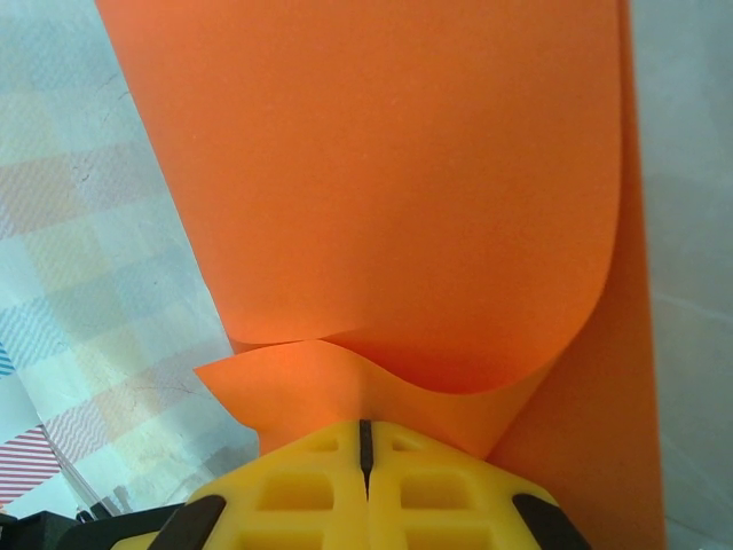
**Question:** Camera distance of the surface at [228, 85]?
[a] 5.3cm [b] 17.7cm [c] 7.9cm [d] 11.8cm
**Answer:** c

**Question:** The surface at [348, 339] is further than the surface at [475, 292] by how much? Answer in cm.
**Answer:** 2.2cm

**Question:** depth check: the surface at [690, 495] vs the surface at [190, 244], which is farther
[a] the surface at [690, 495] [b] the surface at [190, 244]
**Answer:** b

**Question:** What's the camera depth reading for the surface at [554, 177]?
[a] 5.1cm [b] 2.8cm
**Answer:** a

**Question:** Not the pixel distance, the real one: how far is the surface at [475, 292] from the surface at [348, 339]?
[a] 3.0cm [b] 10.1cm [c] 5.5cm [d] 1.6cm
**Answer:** a

